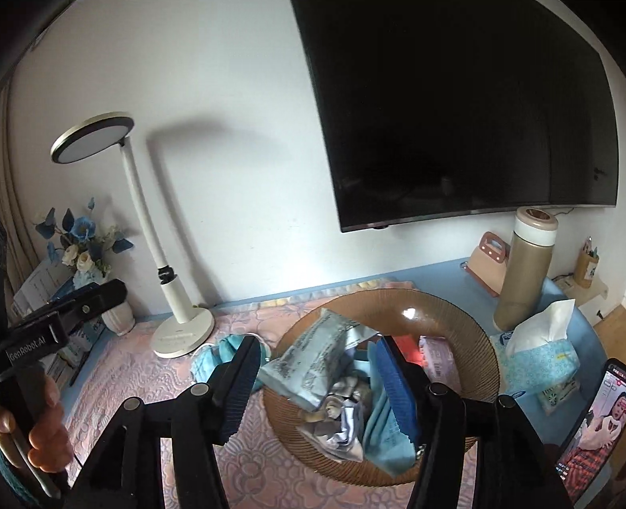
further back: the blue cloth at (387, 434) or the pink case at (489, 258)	The pink case.
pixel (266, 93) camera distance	14 inches.
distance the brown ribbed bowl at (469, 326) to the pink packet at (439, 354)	2 inches.
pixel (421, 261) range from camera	20 inches.
